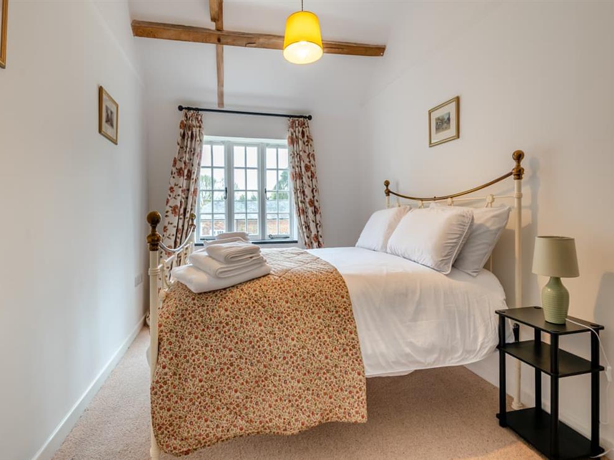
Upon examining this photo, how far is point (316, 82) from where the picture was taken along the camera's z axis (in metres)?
3.97

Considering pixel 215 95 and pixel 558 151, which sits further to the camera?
pixel 215 95

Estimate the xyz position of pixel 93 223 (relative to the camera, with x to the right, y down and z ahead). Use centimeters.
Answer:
(-138, -4, 212)

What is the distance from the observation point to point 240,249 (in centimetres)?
156

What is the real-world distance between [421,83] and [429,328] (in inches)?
92.0

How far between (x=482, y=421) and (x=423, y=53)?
9.45ft

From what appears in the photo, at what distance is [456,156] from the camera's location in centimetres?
259

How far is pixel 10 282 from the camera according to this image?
1.31m

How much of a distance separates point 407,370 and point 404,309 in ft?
0.98

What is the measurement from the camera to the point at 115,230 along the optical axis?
257cm

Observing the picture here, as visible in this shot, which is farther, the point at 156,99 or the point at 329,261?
the point at 156,99

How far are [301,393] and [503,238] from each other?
1.63m

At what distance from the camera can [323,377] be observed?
1.47m

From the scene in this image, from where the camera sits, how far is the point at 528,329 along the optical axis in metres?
1.99

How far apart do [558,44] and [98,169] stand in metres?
2.86

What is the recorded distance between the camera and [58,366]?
5.45 feet

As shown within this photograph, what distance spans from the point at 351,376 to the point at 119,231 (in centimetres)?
221

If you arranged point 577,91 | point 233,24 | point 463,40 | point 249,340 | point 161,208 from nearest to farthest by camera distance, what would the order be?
point 249,340, point 577,91, point 463,40, point 233,24, point 161,208

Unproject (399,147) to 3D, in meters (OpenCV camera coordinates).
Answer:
(0.96, -0.86, 3.42)

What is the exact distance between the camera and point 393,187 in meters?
3.57

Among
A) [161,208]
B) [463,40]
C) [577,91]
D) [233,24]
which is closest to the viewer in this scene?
[577,91]

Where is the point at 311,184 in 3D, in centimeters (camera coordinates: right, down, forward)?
(6, -57, 411)

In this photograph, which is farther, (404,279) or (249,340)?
(404,279)
